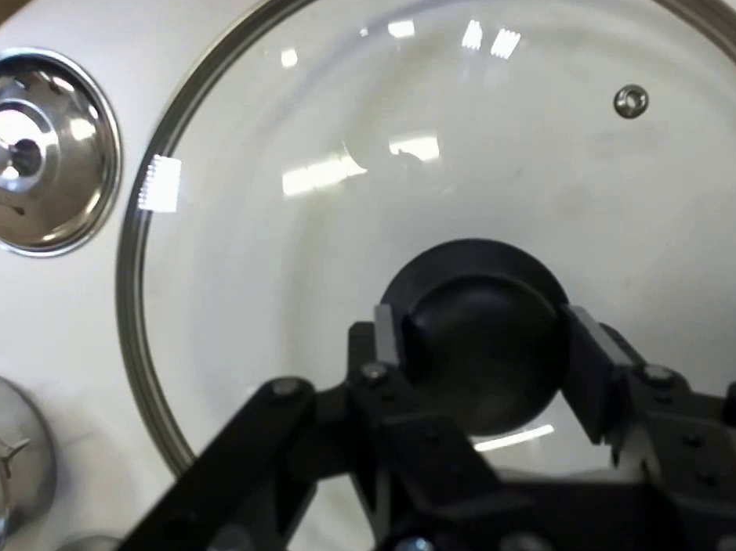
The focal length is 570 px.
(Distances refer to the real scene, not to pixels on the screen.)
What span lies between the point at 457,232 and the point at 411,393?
0.12m

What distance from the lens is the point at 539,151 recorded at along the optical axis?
0.724 ft

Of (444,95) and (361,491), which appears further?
(444,95)

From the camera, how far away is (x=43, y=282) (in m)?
0.28

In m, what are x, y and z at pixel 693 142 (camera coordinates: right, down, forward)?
(0.117, -0.048, 0.208)

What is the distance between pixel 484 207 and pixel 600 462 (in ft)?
0.37

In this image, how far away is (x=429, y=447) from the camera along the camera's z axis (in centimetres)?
9.5

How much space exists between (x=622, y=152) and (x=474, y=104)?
0.06 metres

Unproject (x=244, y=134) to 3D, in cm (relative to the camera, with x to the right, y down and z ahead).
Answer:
(-5.3, -6.0, 24.6)

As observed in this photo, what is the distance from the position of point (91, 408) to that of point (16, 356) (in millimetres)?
48

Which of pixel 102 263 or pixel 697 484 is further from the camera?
pixel 102 263

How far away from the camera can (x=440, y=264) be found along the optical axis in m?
0.16

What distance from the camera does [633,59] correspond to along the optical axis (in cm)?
20.9

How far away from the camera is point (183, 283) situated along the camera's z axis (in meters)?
0.27

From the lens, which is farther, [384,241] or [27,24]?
[27,24]

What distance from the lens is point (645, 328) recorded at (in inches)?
8.65

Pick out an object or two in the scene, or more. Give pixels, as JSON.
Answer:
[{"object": "glass", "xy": [533, 175]}]

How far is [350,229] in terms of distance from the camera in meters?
0.24
